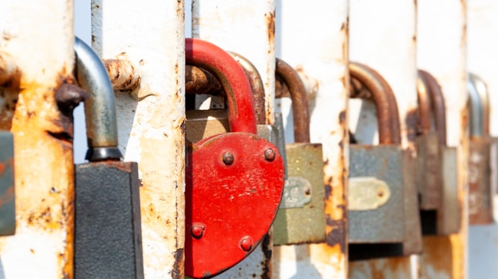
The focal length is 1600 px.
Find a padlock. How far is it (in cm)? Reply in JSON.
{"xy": [106, 206], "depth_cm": 58.3}
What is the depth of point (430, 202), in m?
0.876
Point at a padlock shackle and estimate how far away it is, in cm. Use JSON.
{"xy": [96, 105], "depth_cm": 58.6}
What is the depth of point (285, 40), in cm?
79.3
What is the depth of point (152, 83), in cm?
63.6
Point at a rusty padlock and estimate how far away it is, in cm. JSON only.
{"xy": [229, 175], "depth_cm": 67.3}
